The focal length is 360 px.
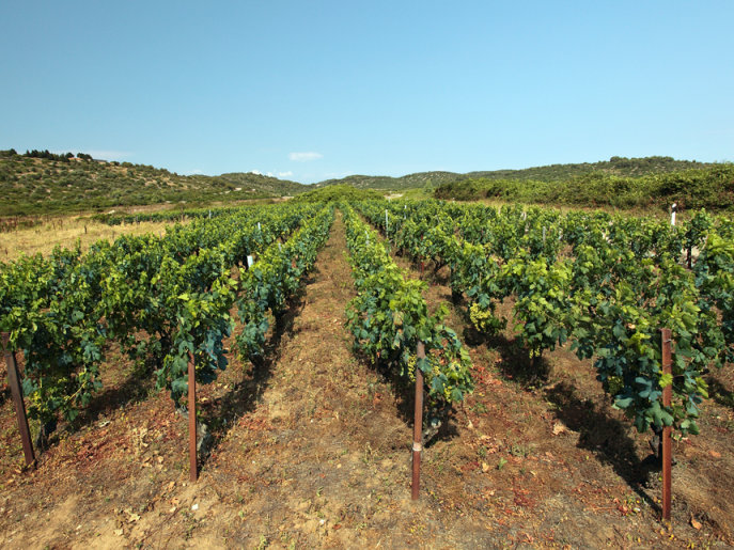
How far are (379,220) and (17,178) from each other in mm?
65039

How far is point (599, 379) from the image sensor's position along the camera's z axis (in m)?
4.24

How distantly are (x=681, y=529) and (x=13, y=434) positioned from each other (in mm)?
7857

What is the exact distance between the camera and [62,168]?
67703mm

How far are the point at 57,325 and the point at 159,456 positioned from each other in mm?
2418

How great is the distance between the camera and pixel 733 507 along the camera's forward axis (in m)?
3.61

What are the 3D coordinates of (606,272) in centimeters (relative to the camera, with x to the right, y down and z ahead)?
(493, -4, 777)

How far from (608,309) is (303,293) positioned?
819 cm

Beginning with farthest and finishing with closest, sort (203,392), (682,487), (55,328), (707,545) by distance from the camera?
(203,392), (55,328), (682,487), (707,545)

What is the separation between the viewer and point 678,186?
73.6 ft

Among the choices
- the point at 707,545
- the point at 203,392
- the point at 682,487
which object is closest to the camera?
the point at 707,545

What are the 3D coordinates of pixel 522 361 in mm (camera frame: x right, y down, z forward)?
(2763, 1543, 6621)

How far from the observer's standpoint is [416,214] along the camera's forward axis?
2111 centimetres

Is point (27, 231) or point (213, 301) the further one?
point (27, 231)

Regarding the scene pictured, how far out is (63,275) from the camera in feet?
26.6

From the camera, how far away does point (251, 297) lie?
265 inches

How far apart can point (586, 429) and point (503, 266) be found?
295 cm

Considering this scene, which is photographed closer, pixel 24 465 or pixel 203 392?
pixel 24 465

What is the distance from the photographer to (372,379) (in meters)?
6.08

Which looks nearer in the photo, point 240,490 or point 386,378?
point 240,490

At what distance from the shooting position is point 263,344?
725 cm

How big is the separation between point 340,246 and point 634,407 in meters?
16.6

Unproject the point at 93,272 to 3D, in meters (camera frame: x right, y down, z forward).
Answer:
(-6.32, -0.05, 8.06)
